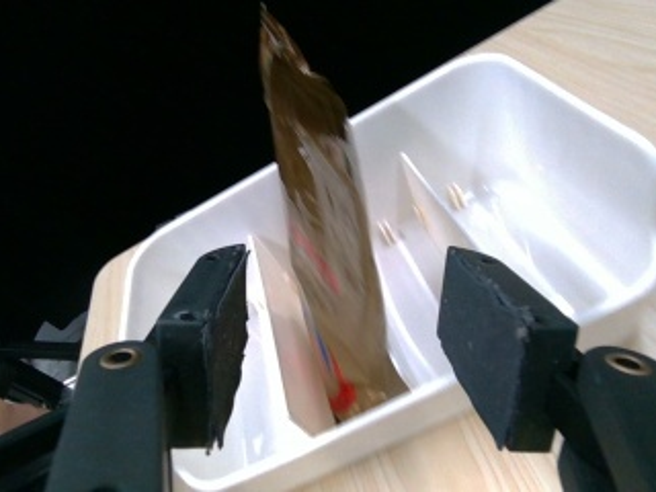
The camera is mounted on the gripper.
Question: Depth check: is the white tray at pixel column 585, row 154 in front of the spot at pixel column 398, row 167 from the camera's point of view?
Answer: Yep.

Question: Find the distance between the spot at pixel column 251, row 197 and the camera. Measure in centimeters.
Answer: 26.0 cm.

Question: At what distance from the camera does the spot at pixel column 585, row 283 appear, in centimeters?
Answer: 23.2 cm.

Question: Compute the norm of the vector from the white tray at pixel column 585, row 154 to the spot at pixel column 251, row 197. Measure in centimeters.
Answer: 16.8 cm.

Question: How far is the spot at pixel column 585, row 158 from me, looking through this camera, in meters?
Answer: 0.198 m.

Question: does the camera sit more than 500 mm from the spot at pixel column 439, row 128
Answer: Nope.

